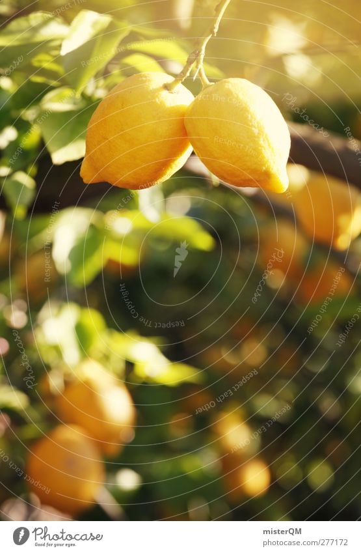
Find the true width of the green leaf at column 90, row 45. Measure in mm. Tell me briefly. Approximately 42 mm.
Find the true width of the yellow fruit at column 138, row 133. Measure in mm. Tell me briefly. Approximately 71 mm.
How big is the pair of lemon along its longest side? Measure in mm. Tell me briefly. Somewhere around 137 mm.
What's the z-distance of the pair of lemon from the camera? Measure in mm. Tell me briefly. Around 620 mm.
